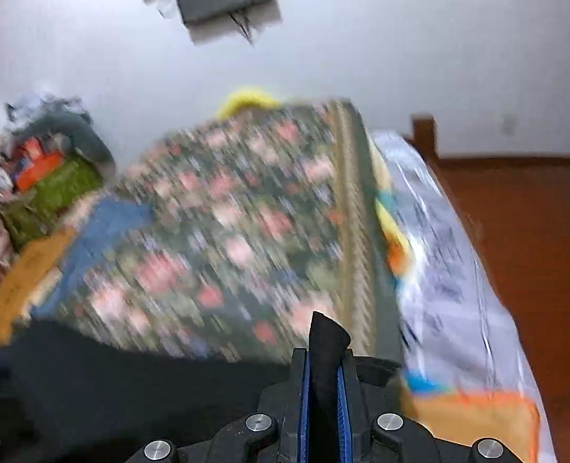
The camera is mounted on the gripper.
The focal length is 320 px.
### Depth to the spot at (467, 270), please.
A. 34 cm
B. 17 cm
A. 34 cm

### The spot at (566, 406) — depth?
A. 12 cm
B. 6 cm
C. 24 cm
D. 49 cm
D. 49 cm

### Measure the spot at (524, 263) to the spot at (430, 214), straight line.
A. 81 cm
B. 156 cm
A. 81 cm

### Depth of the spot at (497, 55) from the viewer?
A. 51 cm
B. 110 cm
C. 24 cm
B. 110 cm

